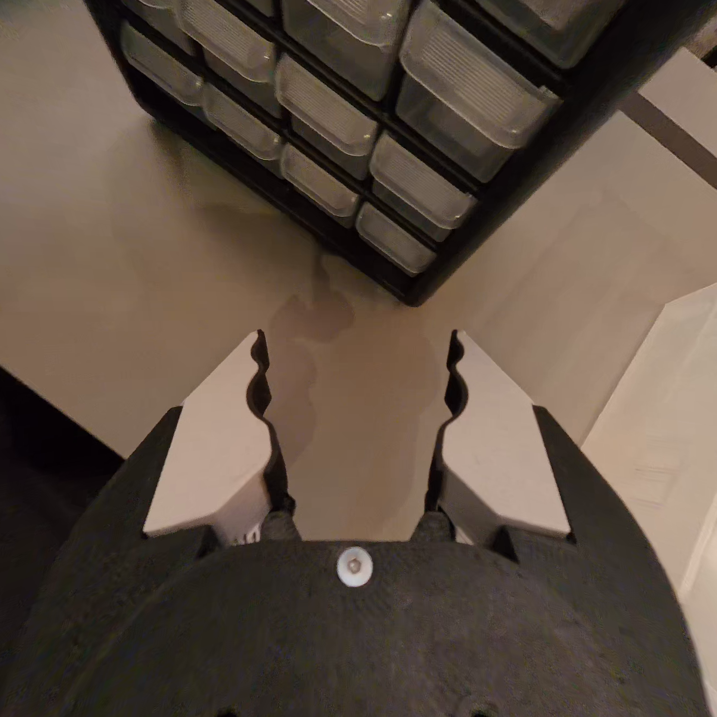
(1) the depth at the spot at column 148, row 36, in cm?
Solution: ~17.9 cm.
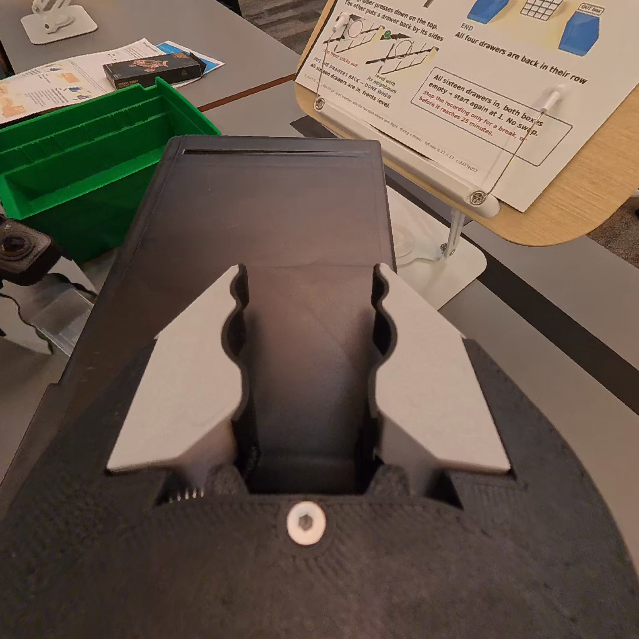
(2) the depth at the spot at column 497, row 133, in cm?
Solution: ~25.8 cm.
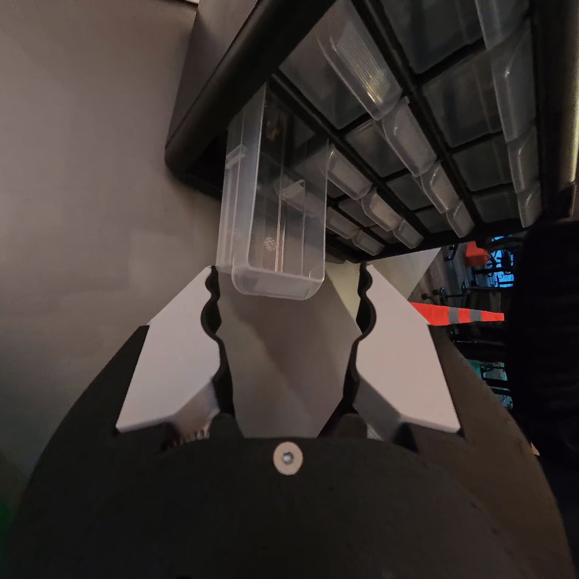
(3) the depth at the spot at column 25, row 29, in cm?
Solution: ~14.2 cm.
